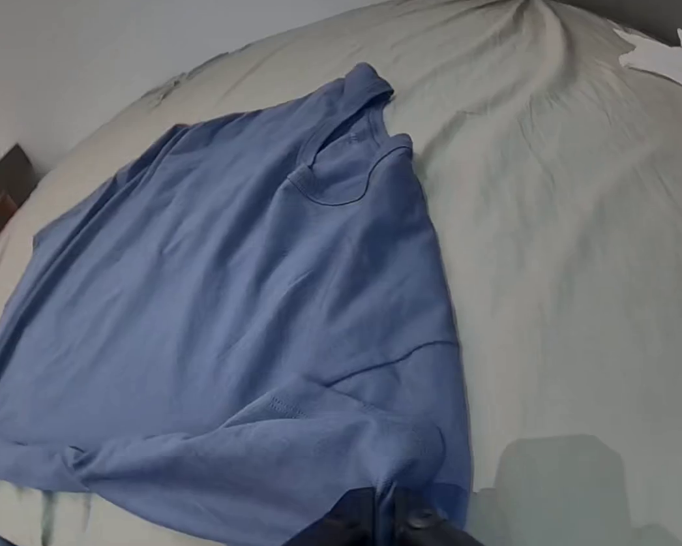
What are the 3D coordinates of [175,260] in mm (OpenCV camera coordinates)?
(-139, -14, 297)

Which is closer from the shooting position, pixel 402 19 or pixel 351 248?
pixel 351 248

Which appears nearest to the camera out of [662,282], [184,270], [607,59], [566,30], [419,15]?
[662,282]

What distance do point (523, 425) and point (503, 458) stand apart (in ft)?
0.054

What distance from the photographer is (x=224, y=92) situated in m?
0.695

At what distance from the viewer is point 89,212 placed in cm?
46.5

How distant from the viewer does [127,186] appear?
463 mm

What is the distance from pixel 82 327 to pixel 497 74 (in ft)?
1.644

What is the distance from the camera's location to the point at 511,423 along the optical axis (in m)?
0.131

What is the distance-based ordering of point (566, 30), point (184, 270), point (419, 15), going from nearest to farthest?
point (184, 270) < point (566, 30) < point (419, 15)

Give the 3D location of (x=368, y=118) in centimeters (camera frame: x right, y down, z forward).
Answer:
(2.3, -15.3, 34.9)

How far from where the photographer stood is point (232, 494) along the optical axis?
0.145m

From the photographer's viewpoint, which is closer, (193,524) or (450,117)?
(193,524)

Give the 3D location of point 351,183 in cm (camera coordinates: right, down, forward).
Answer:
(0.7, -6.7, 27.6)

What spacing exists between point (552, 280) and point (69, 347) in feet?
1.284

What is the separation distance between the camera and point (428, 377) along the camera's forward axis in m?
0.153

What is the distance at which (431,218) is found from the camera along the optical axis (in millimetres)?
227

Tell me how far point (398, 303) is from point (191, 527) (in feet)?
0.514

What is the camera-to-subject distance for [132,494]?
169 mm

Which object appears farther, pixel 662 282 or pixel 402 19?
pixel 402 19

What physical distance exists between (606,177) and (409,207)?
0.138 metres

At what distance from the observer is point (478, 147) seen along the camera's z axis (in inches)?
10.41

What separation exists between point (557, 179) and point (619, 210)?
0.048 metres
